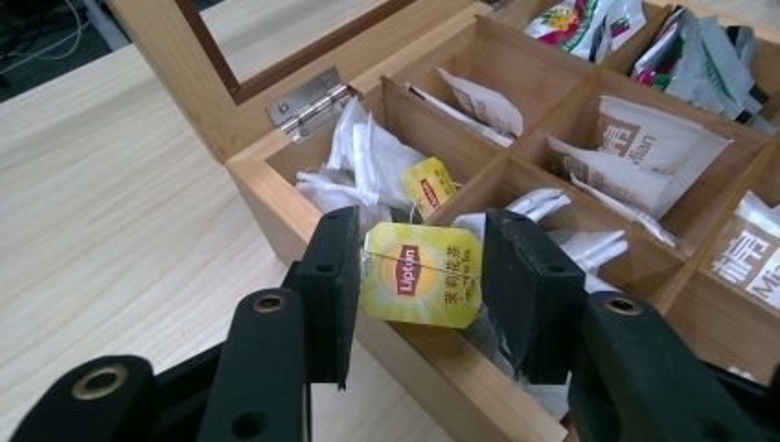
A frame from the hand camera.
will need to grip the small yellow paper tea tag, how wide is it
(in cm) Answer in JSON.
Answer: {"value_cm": 2.9}
